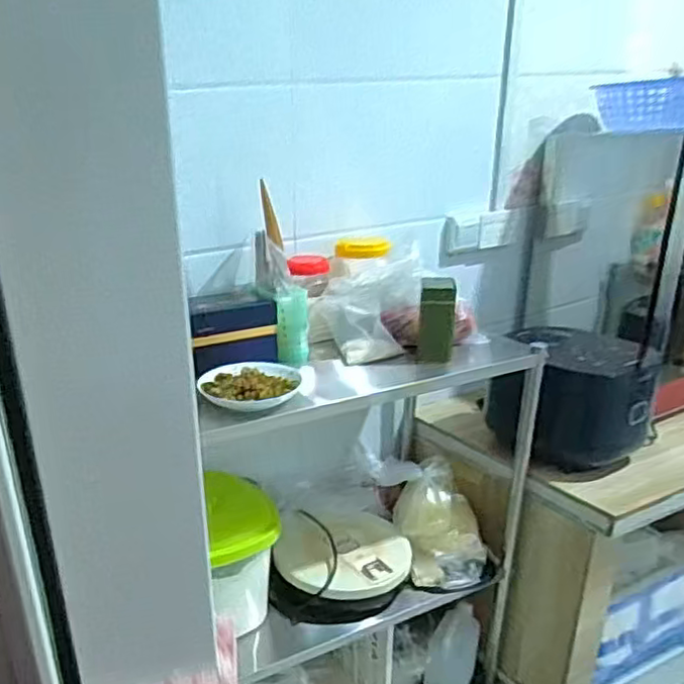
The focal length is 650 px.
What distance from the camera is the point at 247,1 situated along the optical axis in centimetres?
127.8

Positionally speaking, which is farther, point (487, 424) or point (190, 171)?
point (487, 424)

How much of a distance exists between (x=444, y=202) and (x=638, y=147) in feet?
1.61

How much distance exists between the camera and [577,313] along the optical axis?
6.345 feet

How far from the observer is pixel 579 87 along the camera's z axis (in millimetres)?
1708

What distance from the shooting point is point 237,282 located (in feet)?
4.34

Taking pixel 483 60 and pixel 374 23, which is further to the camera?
pixel 483 60

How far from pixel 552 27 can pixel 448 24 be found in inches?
23.35

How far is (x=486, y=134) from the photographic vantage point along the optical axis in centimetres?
162.7

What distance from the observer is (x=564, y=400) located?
1.35 m

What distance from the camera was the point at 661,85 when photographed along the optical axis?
1658mm

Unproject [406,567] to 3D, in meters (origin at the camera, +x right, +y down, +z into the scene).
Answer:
(0.122, 0.462, 1.316)

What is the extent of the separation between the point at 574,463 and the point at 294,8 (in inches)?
41.42

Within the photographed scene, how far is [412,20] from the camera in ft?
4.81

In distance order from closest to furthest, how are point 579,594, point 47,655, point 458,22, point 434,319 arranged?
point 47,655 < point 434,319 < point 579,594 < point 458,22

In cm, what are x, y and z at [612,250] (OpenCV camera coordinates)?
(70.0, -22.9, 194.3)

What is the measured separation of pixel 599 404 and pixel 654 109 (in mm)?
740

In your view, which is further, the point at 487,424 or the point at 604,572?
the point at 487,424

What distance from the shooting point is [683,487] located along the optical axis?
1.55 m

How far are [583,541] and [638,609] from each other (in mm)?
312

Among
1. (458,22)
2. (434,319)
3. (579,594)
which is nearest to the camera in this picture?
(434,319)

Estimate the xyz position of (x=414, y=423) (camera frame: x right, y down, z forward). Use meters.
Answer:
(0.165, 0.211, 1.649)

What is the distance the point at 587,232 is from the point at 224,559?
4.240ft
